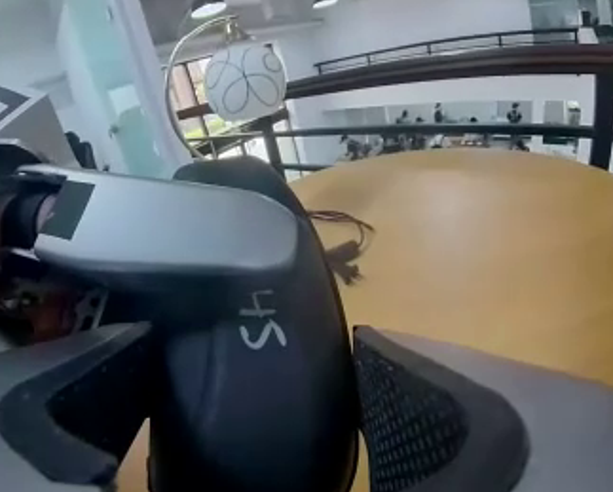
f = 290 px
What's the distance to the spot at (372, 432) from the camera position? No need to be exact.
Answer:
About 8 centimetres
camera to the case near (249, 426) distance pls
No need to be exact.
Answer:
About 7 centimetres
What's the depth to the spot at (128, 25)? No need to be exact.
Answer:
About 118 centimetres
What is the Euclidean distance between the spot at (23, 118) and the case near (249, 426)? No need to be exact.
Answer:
About 14 centimetres
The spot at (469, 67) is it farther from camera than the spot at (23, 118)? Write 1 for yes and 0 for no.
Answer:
1
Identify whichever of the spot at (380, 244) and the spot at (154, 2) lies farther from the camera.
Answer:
The spot at (154, 2)
